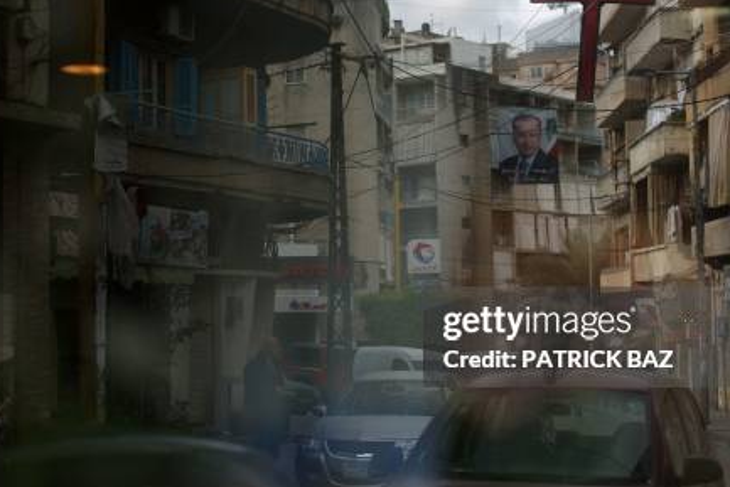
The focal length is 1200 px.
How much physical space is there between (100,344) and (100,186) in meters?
1.47

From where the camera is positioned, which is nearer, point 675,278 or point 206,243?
point 206,243

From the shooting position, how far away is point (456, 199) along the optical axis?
18.2 metres

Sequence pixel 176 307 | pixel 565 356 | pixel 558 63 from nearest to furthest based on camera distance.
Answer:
pixel 565 356 → pixel 558 63 → pixel 176 307

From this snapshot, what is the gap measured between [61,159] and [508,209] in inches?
259

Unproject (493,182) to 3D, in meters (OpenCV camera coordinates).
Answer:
(1.63, -0.77, 15.33)

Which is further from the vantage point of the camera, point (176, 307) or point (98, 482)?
point (176, 307)

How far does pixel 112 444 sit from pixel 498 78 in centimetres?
1445

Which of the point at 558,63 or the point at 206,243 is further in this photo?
the point at 206,243

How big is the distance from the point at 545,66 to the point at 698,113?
11776mm

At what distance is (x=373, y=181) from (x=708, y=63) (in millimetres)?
8040

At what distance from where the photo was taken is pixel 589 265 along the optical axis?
20.5m

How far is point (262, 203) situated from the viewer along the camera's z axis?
58.2 feet

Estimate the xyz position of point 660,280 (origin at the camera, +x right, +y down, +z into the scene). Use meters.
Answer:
(7.57, 0.95, 31.11)

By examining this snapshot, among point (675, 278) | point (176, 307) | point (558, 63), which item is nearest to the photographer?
point (558, 63)

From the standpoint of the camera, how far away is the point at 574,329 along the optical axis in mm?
17525

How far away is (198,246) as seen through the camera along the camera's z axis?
53.4 ft

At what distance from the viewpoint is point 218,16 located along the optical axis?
17.3 metres

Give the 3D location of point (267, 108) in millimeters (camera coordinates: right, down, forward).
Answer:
(-1509, -2081, 18493)

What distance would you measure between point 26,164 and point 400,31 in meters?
9.45

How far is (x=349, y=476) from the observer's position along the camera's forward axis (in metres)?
10.9

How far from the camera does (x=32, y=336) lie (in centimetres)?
1196

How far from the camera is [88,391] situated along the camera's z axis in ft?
35.0
